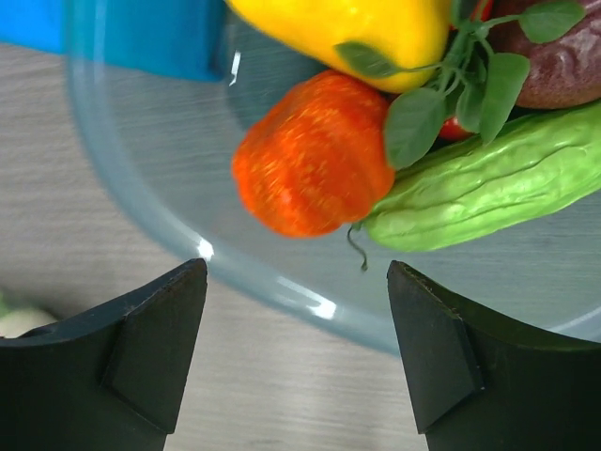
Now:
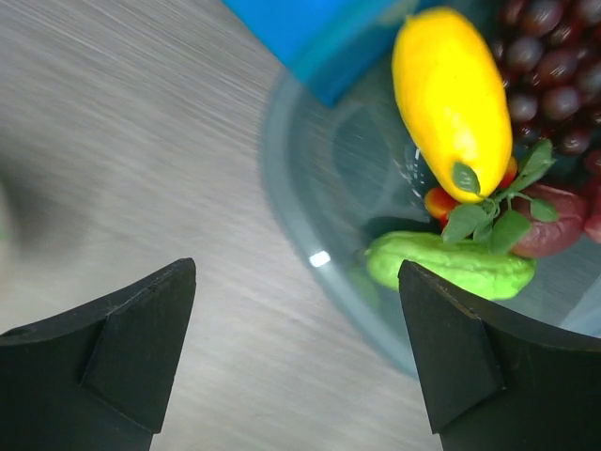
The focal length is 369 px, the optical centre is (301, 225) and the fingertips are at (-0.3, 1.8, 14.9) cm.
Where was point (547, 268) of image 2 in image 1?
out of view
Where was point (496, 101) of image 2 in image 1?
out of view
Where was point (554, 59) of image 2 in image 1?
out of view
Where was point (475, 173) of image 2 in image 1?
[373, 44]
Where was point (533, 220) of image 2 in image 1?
[533, 49]
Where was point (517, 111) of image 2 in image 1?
out of view
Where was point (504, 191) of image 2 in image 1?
[455, 37]
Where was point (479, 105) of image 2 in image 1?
out of view
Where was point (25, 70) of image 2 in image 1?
out of view
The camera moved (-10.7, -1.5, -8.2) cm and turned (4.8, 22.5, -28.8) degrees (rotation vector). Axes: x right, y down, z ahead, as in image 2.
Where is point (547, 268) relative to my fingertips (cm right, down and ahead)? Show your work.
In image 1: out of view, so can't triangulate
Depth by eye ≈ 30.8 cm
Right of the camera ≈ 20.7 cm
Down from the camera ≈ 3.6 cm
Offset = (right, down, depth) − fingertips = (20.7, 3.6, 30.8) − (-0.3, 1.8, 14.9) = (21.0, 1.8, 15.9) cm
If I closed now, would that point be between the fingertips? no
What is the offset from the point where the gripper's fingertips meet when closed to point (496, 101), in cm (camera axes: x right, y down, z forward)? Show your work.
In image 1: out of view, so can't triangulate
Depth by eye ≈ 21.3 cm
Right of the camera ≈ 11.4 cm
Down from the camera ≈ -7.3 cm
Offset = (right, down, depth) − fingertips = (11.4, -7.3, 21.3) − (-0.3, 1.8, 14.9) = (11.7, -9.1, 6.4) cm
If I closed now, would that point be between the fingertips? no
